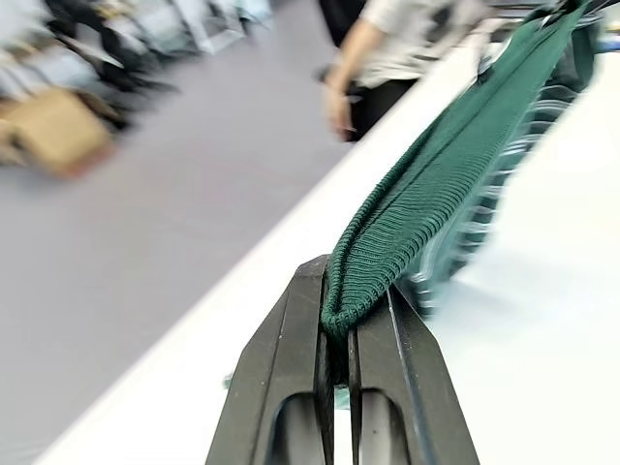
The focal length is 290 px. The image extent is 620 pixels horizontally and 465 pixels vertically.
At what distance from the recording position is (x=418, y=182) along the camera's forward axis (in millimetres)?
93

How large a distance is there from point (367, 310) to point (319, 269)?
0.018 metres

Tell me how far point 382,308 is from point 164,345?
0.404m

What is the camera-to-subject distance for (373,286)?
0.068 meters

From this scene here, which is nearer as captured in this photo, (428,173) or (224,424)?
(224,424)

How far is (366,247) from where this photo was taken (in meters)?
0.076

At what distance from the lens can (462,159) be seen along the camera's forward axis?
0.097 metres

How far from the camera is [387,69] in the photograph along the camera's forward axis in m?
0.913

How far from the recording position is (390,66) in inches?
35.84

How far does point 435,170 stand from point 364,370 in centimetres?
6.9

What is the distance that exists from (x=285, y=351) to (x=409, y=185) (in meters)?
0.063

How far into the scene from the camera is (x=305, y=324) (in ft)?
0.204

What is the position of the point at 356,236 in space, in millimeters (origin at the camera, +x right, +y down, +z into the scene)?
(10, -4, 79)

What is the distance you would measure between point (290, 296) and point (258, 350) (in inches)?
0.56

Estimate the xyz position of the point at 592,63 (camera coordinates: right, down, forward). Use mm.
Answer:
(125, -85, 130)

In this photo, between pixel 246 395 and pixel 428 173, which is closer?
pixel 246 395

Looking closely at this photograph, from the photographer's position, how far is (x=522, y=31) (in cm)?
12.0

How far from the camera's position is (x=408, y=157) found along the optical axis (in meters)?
0.107

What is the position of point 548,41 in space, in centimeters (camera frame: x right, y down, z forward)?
(9.2, -8.3, 11.5)
